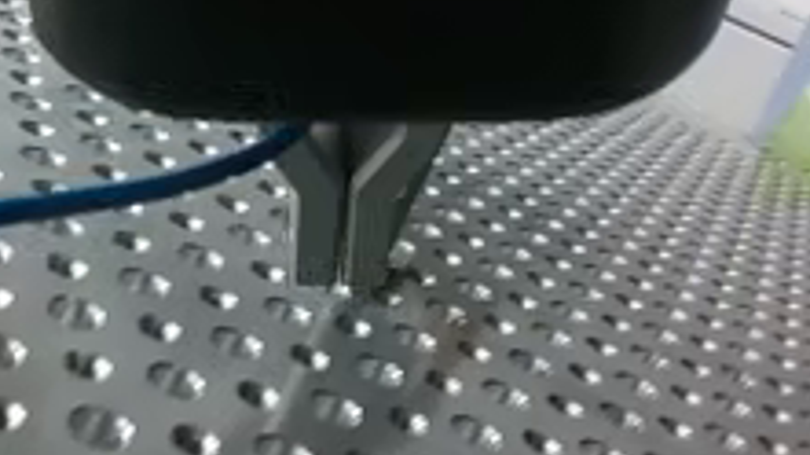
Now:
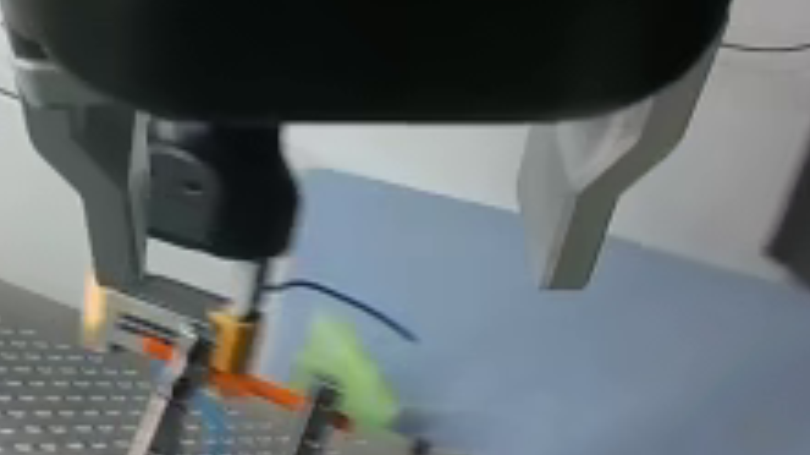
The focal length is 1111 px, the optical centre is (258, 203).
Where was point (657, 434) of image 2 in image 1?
out of view
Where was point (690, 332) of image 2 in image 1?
out of view
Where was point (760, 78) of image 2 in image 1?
out of view
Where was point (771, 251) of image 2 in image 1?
out of view
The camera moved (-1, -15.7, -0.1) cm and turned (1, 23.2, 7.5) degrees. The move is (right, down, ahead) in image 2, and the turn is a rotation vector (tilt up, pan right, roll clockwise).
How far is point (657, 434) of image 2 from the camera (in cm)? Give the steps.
In image 1: out of view, so can't triangulate
Estimated depth ≈ 79.9 cm
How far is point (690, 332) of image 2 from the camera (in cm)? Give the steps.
In image 1: out of view, so can't triangulate
Estimated depth ≈ 96.4 cm
